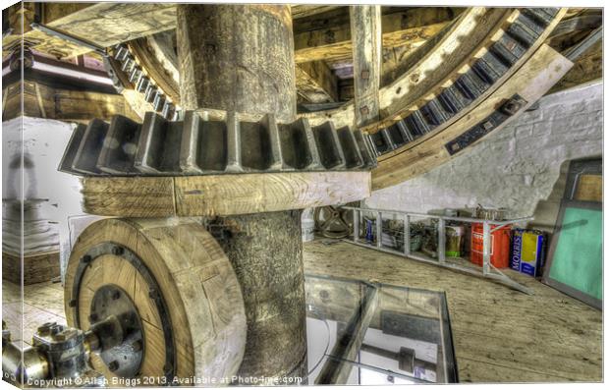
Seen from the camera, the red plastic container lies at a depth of 2619 mm.
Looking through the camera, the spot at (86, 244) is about 924 mm away.
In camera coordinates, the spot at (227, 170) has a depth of 780 mm.
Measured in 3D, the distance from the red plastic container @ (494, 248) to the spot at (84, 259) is 2618 mm.
